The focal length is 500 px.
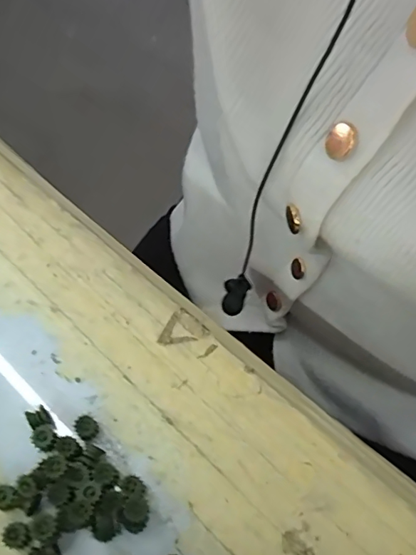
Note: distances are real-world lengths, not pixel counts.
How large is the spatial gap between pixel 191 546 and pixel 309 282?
0.454 feet

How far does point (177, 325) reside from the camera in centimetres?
18.4

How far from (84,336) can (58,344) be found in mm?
10

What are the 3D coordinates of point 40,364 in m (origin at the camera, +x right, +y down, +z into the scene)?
(-0.061, 0.032, 0.177)

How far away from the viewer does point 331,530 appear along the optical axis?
0.488 feet

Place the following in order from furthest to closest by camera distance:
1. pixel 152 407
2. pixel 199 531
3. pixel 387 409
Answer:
1. pixel 387 409
2. pixel 152 407
3. pixel 199 531

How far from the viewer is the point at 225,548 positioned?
0.147 metres

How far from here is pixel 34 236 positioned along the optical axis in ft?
0.675

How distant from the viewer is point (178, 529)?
5.86 inches

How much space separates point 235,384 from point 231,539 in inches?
1.97

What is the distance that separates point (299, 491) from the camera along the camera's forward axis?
155 mm

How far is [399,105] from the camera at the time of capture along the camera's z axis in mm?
144

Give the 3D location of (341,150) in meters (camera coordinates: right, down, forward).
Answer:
(0.041, -0.038, 0.158)

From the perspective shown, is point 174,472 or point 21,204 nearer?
point 174,472

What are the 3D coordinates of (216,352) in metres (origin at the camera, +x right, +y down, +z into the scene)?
(0.003, 0.027, 0.180)

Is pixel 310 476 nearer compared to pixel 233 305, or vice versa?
pixel 310 476

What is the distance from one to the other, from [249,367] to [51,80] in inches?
73.93

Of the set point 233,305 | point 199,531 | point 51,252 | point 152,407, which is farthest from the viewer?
point 233,305

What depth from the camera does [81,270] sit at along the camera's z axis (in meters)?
0.197

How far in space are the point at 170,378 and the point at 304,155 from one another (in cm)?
8.8

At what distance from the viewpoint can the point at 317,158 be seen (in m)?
0.165

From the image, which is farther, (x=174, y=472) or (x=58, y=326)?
(x=58, y=326)
